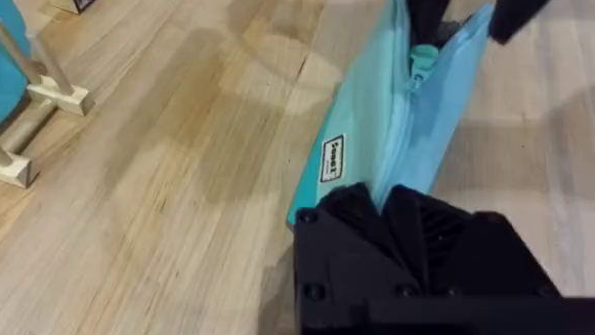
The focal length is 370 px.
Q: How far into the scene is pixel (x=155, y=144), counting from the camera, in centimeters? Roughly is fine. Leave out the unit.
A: 28
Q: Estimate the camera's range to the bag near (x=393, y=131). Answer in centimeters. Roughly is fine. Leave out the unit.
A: 21
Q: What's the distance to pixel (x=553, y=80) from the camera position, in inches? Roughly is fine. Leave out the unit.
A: 15
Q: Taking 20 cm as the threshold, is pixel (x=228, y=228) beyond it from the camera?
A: Yes
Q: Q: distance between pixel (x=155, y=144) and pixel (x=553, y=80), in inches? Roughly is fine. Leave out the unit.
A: 15
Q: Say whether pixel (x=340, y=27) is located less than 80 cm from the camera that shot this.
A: Yes
